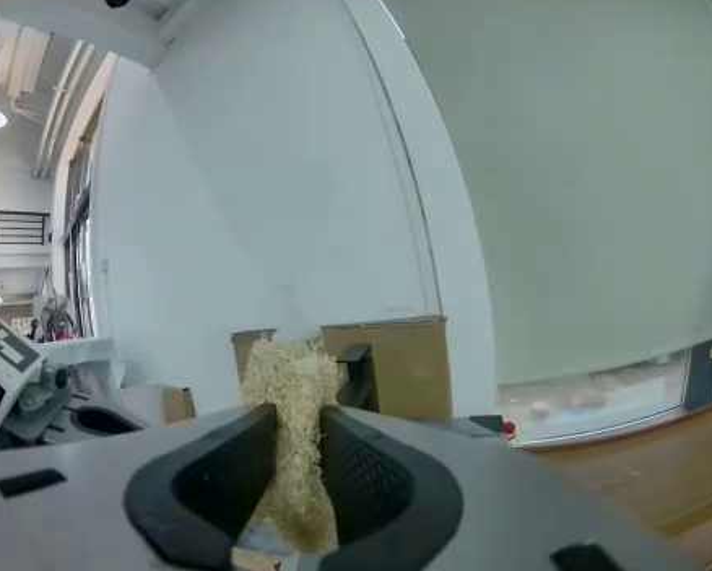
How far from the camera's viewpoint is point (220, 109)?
73.9 centimetres

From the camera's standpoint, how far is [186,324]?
0.814m

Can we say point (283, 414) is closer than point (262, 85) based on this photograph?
Yes

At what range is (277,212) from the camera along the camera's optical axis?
2.158ft

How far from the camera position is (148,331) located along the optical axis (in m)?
0.939

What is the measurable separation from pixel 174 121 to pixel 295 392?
4.606 ft

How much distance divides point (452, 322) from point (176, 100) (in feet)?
4.987

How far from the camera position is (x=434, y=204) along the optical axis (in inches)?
19.61

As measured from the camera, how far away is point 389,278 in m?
0.558

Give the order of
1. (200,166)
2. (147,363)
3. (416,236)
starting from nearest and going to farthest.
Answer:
1. (416,236)
2. (200,166)
3. (147,363)

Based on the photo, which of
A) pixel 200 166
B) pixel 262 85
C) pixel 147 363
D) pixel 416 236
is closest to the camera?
pixel 416 236

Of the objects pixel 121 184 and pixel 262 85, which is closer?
pixel 262 85

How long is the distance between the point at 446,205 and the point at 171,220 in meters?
1.034

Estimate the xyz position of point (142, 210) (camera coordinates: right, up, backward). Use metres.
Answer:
(-1.097, 0.411, -0.949)

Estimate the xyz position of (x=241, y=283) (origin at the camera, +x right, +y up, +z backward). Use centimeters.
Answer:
(-35.5, 0.6, -70.5)

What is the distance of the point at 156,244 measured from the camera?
2.912 ft

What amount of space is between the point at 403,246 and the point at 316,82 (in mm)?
561

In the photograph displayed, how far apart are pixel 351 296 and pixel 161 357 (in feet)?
3.272

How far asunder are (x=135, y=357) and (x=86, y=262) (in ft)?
9.079

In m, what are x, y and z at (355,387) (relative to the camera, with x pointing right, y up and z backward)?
(0.003, -0.178, -0.411)

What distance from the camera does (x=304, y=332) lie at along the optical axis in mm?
455

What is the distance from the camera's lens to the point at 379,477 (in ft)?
0.218

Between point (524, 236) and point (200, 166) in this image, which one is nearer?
point (524, 236)
